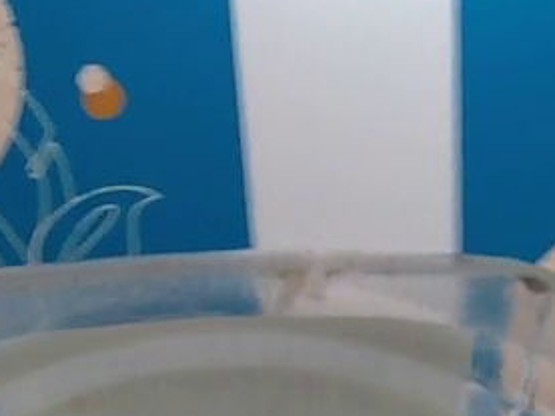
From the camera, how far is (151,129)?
1.598 ft

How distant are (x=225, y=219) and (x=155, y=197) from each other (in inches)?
1.82

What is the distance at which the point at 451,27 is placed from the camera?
17.99 inches

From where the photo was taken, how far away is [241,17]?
1.533ft

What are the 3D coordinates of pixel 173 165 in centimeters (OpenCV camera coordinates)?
(-6.5, -2.6, 49.1)

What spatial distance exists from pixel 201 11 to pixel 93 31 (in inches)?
2.62

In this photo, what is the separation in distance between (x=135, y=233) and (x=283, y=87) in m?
0.131

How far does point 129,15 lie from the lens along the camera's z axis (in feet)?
1.553

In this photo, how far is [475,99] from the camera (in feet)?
1.523

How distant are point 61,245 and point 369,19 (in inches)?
9.37

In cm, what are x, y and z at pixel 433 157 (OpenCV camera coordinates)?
(9.1, -2.9, 47.3)

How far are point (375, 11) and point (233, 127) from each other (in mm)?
104

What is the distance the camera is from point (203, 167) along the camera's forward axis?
0.489 meters

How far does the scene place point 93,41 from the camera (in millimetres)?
479

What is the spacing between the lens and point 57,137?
0.494 m

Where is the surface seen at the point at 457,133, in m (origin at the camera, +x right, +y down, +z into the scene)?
(0.103, -0.042, 0.469)

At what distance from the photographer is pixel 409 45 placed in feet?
1.513

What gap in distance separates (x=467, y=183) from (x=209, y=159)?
155mm
